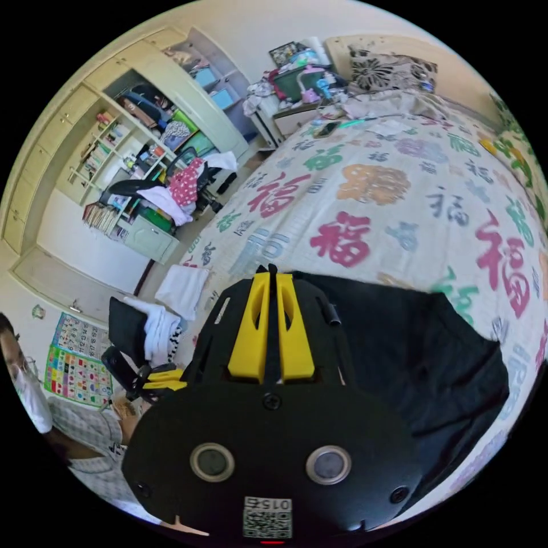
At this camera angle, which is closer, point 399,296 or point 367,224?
point 399,296

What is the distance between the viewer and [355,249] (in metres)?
0.22

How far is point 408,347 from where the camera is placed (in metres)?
0.13

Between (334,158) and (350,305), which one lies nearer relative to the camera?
(350,305)

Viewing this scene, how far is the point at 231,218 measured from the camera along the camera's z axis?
43.5 cm

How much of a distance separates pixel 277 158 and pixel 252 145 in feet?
4.77

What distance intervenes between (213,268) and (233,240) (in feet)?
0.26

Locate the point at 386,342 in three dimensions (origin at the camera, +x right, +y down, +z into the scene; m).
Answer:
(0.129, 0.075, 0.150)

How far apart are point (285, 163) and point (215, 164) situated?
1.204ft

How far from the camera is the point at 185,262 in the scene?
45.7 cm

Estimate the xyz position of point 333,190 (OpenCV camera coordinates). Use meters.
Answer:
(0.115, -0.172, 0.281)

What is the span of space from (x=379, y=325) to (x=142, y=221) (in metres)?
1.75

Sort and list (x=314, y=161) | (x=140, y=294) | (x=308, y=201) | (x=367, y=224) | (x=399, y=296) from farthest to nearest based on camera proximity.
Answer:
(x=140, y=294), (x=314, y=161), (x=308, y=201), (x=367, y=224), (x=399, y=296)

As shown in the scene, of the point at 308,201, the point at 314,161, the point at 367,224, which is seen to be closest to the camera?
the point at 367,224

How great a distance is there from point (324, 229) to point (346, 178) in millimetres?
142

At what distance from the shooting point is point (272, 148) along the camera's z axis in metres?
1.10

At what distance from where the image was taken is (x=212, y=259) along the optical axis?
15.04 inches

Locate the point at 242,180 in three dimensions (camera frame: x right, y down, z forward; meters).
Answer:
(-0.307, -0.912, 1.330)

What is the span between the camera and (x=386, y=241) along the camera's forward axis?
0.20m

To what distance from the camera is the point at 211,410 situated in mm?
40

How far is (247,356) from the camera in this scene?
0.208 feet

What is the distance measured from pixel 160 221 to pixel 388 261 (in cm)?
186.2

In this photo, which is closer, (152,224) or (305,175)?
(305,175)
